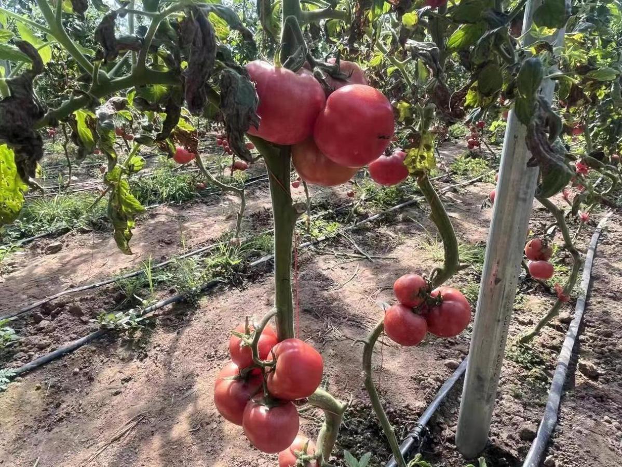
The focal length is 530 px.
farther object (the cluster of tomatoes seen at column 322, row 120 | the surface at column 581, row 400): The surface at column 581, row 400.
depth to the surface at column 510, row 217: 0.88 metres.
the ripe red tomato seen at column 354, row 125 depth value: 0.47 metres.
